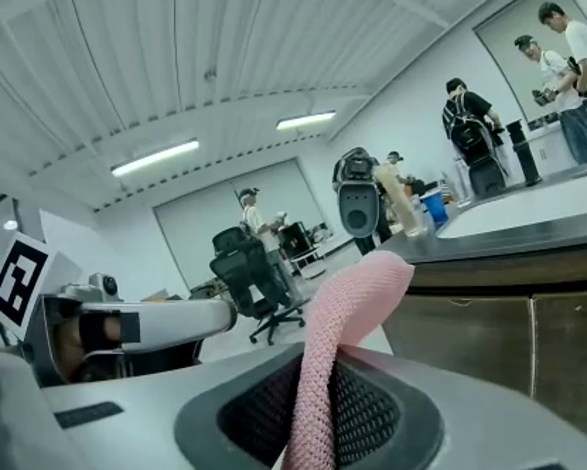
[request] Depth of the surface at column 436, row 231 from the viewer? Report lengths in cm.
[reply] 47.1
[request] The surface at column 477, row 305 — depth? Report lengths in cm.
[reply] 29.4
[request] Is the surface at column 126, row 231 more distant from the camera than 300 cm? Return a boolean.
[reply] true
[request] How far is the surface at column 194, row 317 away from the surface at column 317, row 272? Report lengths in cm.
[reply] 370.9
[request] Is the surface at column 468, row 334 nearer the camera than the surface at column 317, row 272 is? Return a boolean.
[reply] true
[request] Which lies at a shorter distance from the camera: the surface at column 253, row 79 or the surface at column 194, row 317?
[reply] surface at column 194, row 317
